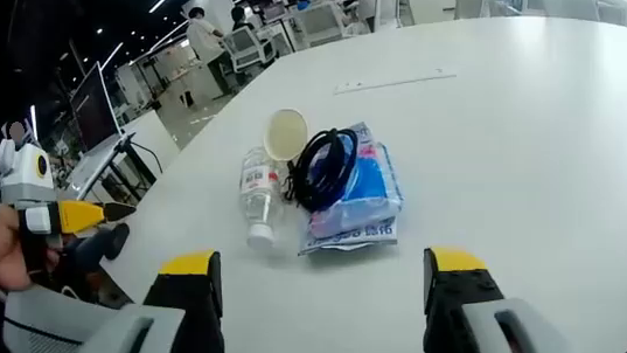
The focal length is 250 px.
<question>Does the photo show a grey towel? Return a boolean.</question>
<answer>false</answer>
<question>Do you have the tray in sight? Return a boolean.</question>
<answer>false</answer>
